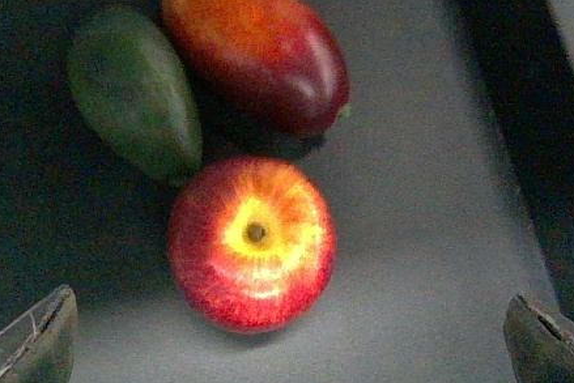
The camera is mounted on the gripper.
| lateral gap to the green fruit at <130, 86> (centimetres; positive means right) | -6 |
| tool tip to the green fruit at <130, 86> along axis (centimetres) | 17 |
